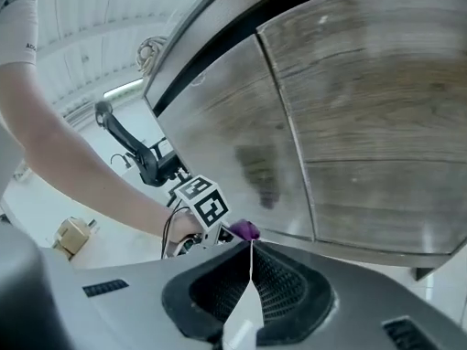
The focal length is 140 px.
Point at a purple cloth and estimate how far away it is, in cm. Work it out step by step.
Position in the image: (243, 228)
Opposite edges: (233, 223), (259, 237)
Size in pixels = sqrt((259 - 233)^2 + (237 - 223)^2) = 30 px
True size ≈ 7.4 cm
Distance from the camera = focal length * true size / size in pixels = 140 * 7.4 / 30 = 34.5 cm
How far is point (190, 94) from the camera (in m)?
0.236
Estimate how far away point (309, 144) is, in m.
0.190
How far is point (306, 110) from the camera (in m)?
0.161
